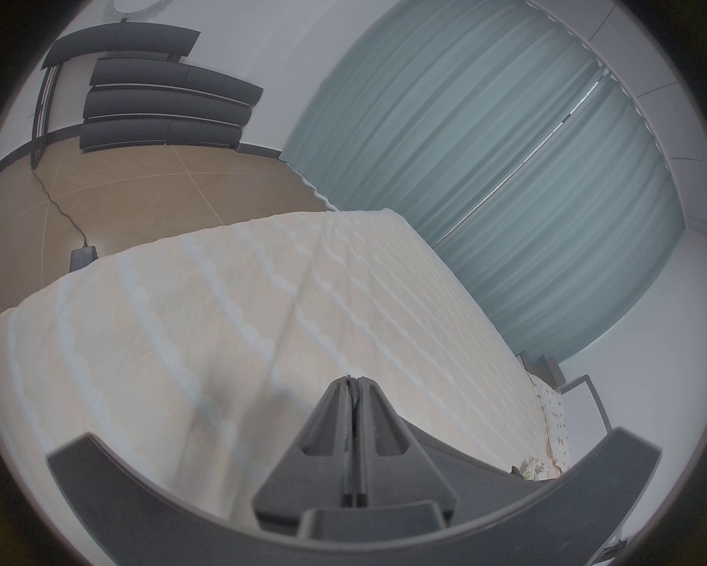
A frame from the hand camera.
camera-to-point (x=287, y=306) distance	9.1 inches.
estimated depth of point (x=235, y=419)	4.9 inches.
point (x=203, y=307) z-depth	6.3 inches.
